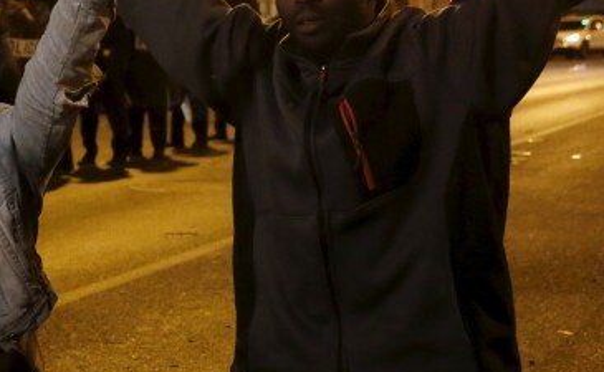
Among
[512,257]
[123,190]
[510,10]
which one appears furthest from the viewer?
[123,190]

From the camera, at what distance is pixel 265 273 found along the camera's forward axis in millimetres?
2849

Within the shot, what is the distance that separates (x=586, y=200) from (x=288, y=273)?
30.0 feet

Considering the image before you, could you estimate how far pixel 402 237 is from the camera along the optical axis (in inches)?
108

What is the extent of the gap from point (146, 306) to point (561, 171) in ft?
23.8

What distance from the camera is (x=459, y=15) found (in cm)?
274

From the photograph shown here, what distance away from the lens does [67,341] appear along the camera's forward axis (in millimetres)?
6600

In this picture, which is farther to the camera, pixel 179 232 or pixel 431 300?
pixel 179 232

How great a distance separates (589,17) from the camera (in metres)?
50.3

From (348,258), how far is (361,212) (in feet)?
0.34

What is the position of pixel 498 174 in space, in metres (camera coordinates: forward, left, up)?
(2.84, -0.41, 0.03)

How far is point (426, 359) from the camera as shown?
2729 mm

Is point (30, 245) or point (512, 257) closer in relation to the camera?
point (30, 245)

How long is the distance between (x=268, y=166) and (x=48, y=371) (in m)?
3.53

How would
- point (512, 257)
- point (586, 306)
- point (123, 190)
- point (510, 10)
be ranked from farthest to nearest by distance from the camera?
point (123, 190) > point (512, 257) > point (586, 306) > point (510, 10)

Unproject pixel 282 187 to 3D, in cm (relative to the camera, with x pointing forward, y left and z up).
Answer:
(281, 4, 0)

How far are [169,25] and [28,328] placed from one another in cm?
74

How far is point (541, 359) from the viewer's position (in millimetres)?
6410

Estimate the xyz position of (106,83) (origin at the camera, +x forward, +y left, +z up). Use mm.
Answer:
(14022, 2098, 1103)

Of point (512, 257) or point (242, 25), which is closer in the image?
point (242, 25)

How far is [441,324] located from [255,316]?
1.35 feet

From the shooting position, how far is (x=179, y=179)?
42.9 ft

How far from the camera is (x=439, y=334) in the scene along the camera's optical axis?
274cm
